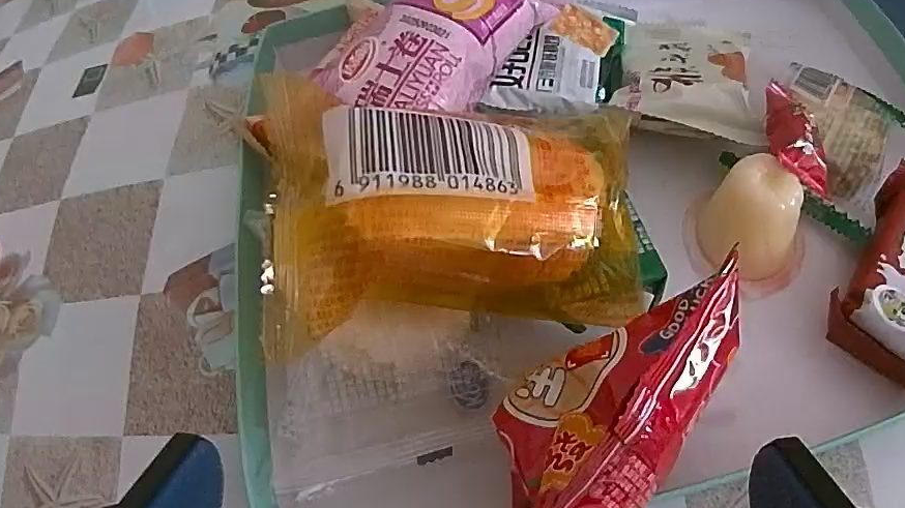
Query: How big is the dark red wafer pack at (592,426) along its longest side?
Result: roughly 59 millimetres
Query: how far apart the pink pack at (426,53) and the dark red wafer pack at (592,426)
Result: roughly 132 millimetres
Query: Please report the distance between the lens and the dark red wafer pack at (592,426).
Result: roughly 133 millimetres
Query: Depth to the pink pack at (426,53), please.
Result: roughly 202 millimetres
